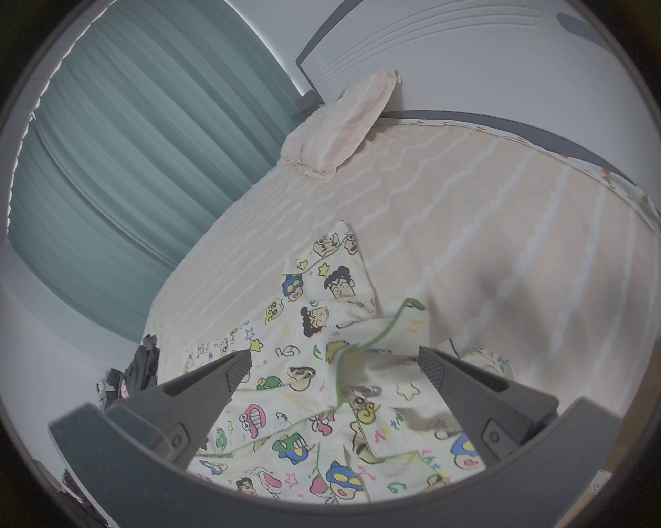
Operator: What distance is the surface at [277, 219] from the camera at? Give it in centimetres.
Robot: 49.2 cm
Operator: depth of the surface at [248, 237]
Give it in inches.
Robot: 21.3 in
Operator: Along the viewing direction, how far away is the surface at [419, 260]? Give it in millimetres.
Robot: 212 mm
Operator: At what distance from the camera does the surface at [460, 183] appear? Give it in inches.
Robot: 9.2 in
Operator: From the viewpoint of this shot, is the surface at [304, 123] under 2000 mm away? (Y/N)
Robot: Y
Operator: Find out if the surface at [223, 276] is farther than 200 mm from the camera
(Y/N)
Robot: Y
